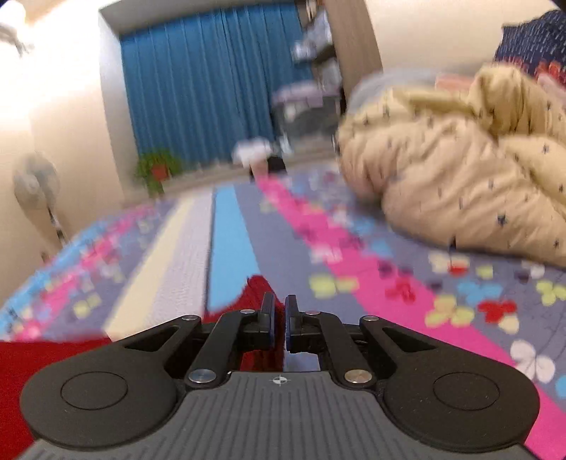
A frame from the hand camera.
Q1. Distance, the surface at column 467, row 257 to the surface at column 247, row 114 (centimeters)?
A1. It comes to 230.5 cm.

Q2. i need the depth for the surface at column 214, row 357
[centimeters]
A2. Roughly 6.4 cm.

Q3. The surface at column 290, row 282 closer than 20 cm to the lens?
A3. No.

